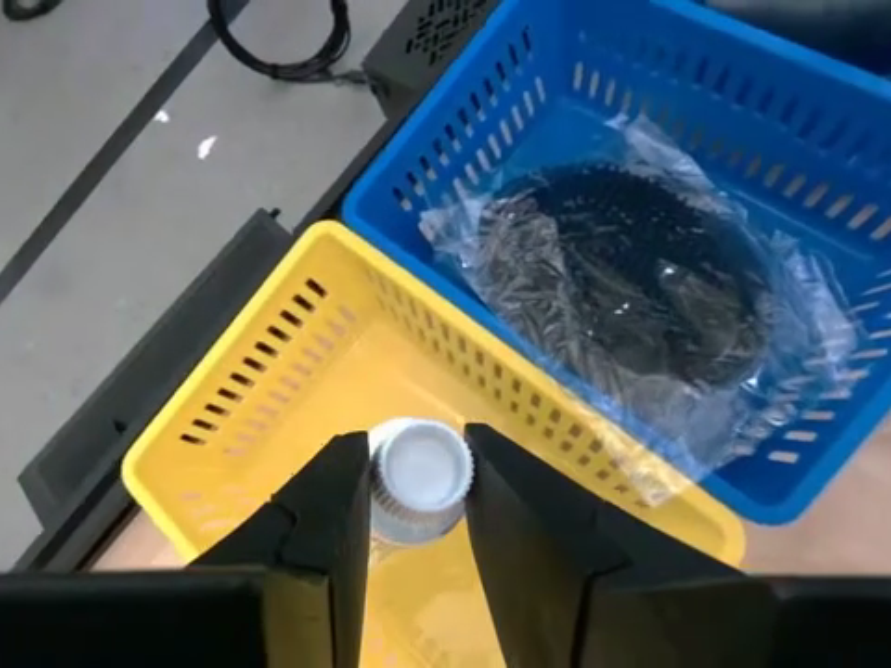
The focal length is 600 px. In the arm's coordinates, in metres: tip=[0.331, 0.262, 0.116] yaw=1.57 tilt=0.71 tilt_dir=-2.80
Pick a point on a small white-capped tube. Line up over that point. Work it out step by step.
Small white-capped tube: at (420, 466)
Going straight down, the gripper lands at: (413, 444)
Gap right in the picture ≈ 0.004 m
Gap up in the picture ≈ -0.005 m
Picture right, in the arm's axes = (cos(yaw), sin(yaw)) = (cos(1.57), sin(1.57)) = (0.001, 1.000)
Picture up, in the arm's axes = (-sin(yaw), cos(yaw)) = (-1.000, 0.001)
Move = gap right * picture right + gap up * picture up = 0.004 * (0.001, 1.000) + (-0.005) * (-1.000, 0.001) = (0.005, 0.004) m
New position = tip + move = (0.331, 0.262) + (0.005, 0.004) = (0.336, 0.266) m
Length of the move = sqrt(0.005^2 + 0.004^2) = 0.006 m
Lined up already (within 0.02 m)? 0.006 < 0.02, so yes
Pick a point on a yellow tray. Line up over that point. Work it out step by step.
Yellow tray: at (245, 394)
Going straight down, the gripper lands at: (413, 444)
Gap right in the picture ≈ -0.078 m
Gap up in the picture ≈ 0.034 m
Picture right, in the arm's axes = (cos(yaw), sin(yaw)) = (cos(1.57), sin(1.57)) = (0.001, 1.000)
Picture up, in the arm's axes = (-sin(yaw), cos(yaw)) = (-1.000, 0.001)
Move = gap right * picture right + gap up * picture up = -0.078 * (0.001, 1.000) + 0.034 * (-1.000, 0.001) = (-0.034, -0.078) m
New position = tip + move = (0.331, 0.262) + (-0.034, -0.078) = (0.297, 0.184) m
Length of the move = sqrt((-0.034)^2 + (-0.078)^2) = 0.085 m
Lined up already (within 0.02 m)? 0.085 >= 0.02, so no
